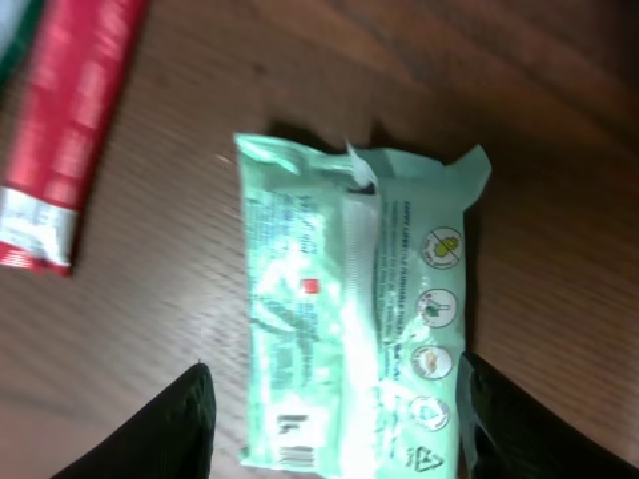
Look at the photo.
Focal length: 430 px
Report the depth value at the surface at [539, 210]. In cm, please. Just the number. 14.7
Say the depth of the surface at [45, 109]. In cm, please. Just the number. 16.1
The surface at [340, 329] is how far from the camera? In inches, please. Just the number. 5.6
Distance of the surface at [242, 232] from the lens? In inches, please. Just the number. 6.5
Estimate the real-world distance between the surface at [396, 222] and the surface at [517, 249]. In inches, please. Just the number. 2.0
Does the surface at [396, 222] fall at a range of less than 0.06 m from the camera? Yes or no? no
